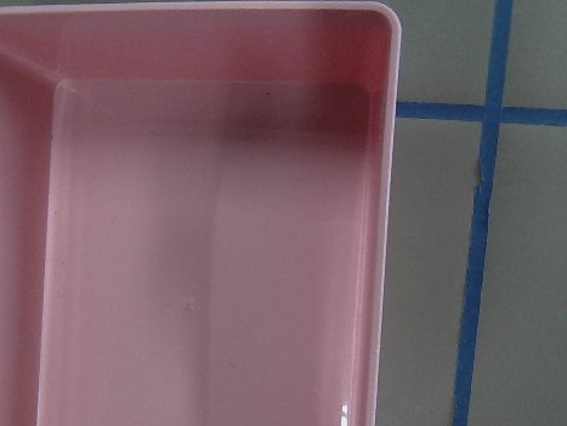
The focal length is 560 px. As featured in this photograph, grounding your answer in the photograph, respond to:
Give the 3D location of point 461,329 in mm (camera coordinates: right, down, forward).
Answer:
(113, 74, 360)

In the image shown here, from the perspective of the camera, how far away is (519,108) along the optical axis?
36.1 cm

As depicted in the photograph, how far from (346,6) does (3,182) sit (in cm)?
23.5

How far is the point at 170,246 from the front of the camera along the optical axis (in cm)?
38.3

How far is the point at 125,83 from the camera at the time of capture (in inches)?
15.40

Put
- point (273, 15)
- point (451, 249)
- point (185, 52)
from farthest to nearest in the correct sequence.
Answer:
point (451, 249) > point (185, 52) > point (273, 15)

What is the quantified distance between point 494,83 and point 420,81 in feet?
0.147

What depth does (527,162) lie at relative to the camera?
35.9cm

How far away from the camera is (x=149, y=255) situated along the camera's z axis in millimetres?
384

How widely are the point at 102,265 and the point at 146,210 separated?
1.98 inches

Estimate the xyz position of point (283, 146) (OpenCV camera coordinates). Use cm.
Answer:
(0.0, -4.4, 37.5)

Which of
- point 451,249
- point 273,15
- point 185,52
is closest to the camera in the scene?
point 273,15

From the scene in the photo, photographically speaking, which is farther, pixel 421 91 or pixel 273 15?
pixel 421 91

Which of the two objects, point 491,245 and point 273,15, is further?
point 491,245

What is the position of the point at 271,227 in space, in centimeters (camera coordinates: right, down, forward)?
(-0.8, 1.0, 37.4)

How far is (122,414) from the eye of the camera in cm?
38.3

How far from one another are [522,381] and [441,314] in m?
0.063

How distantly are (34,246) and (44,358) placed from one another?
8.2cm

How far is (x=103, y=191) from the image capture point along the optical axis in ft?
1.280

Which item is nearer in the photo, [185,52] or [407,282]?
[185,52]

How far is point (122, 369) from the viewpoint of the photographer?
384 mm

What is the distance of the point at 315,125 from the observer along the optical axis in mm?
373

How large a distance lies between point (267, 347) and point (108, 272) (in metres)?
0.124
